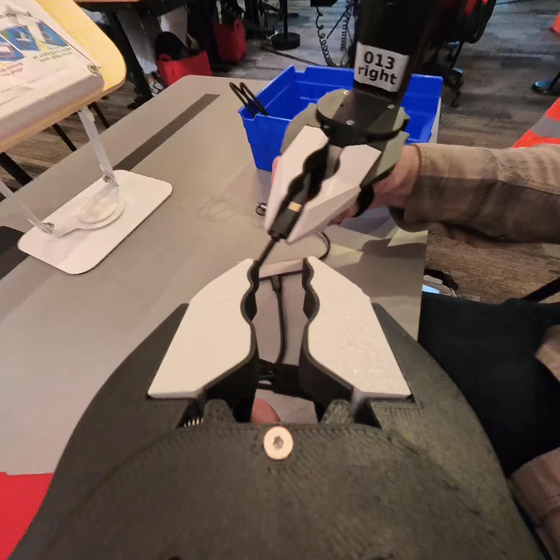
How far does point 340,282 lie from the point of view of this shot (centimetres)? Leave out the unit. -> 10.5
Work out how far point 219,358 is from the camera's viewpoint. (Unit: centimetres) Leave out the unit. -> 7.1
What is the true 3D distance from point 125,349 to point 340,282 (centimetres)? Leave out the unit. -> 29.0
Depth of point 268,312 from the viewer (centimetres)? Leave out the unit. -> 29.8
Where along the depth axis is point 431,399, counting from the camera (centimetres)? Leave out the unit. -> 6.1
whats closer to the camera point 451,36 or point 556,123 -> point 556,123
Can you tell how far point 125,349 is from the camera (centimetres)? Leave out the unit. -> 28.3
